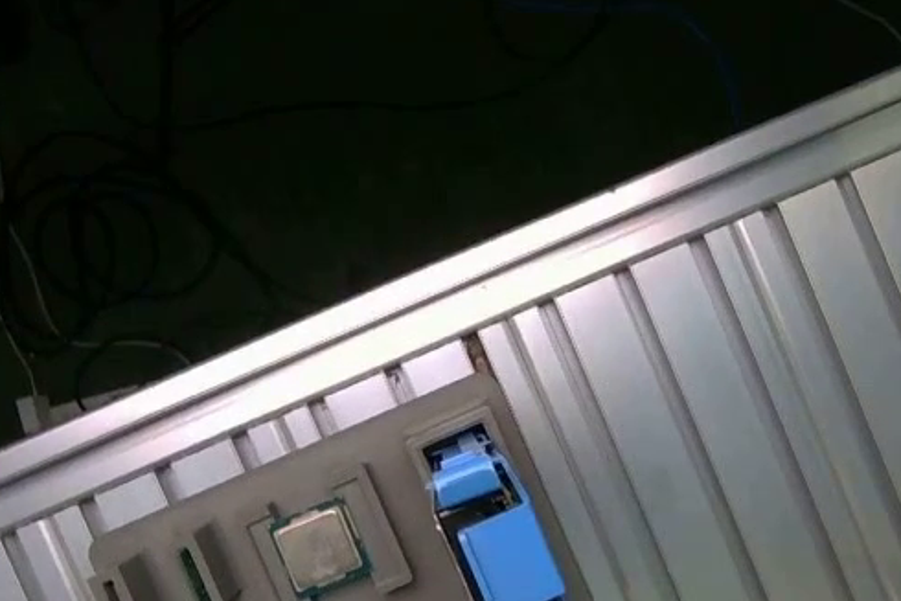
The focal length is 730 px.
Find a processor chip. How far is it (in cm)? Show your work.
Position in the image: (322, 557)
Edges: (304, 513), (333, 582)
Span in pixels = √((333 − 304)² + (582 − 513)²) = 75 px
Real span ≈ 3.4 cm
Depth = focal length × real span / span in pixels = 730 × 3.4 / 75 = 33.1 cm
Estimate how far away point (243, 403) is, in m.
0.34
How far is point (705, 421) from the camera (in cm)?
35.2
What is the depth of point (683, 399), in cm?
35.3
